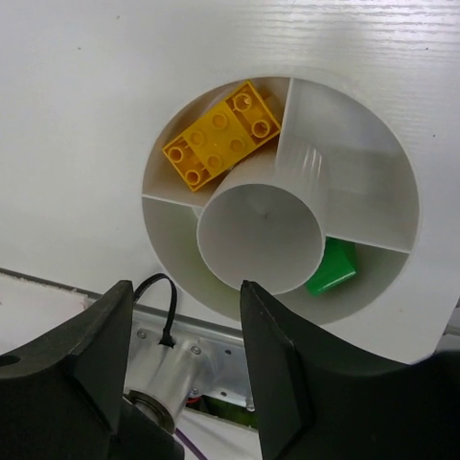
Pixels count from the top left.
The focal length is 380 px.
how far till the fingertips are even with the lime-green brick located at (337, 265)

around 5.3 centimeters

L/R offset to the lime-green brick located at (337, 265) from the tips?

right 9.1 centimeters

